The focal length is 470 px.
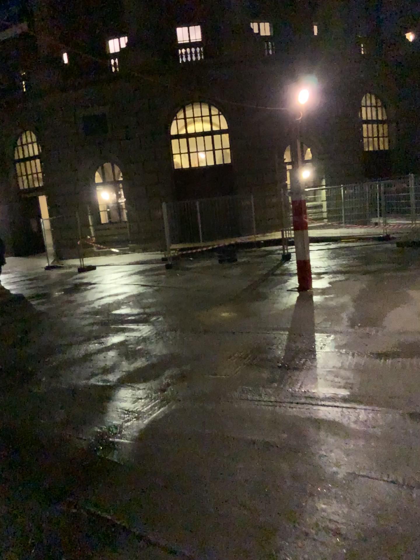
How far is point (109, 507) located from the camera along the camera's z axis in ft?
7.46

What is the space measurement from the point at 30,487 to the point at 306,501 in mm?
1462

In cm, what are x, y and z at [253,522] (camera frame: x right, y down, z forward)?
(20, 110, 205)

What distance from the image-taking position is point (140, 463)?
2.64 metres

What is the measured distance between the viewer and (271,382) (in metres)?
3.73

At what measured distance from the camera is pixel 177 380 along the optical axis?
3.98m

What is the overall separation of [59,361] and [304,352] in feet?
7.98

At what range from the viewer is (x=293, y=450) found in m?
2.65

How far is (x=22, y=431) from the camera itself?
3131mm

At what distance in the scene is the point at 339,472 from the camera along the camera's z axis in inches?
94.1

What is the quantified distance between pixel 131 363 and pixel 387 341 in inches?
96.8

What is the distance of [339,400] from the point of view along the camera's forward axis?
329cm

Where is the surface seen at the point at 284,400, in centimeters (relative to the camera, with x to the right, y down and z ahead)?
(54, 91, 338)

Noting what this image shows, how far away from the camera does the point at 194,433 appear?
299 cm

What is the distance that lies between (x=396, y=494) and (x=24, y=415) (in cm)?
250

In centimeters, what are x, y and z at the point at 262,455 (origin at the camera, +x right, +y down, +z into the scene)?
(30, 102, 263)
